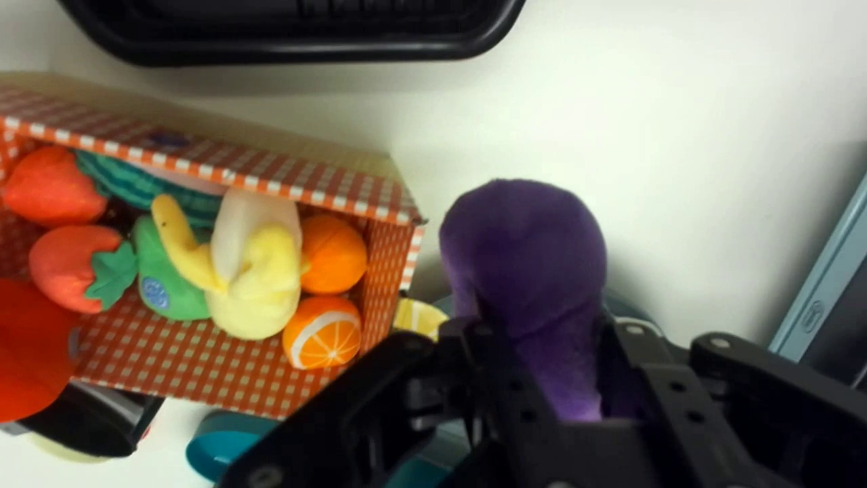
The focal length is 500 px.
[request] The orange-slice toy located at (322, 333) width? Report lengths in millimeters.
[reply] Roughly 51 mm
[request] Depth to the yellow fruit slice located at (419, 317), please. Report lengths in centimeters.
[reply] Roughly 27.2 cm
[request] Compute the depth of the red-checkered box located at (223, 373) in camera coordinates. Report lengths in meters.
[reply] Roughly 0.345 m
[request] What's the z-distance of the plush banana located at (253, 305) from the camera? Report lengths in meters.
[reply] Roughly 0.274 m
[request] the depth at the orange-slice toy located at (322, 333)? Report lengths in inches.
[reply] Roughly 12.7 in
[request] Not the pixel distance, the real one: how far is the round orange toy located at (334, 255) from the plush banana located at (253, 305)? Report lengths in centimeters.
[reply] Roughly 6.8 cm
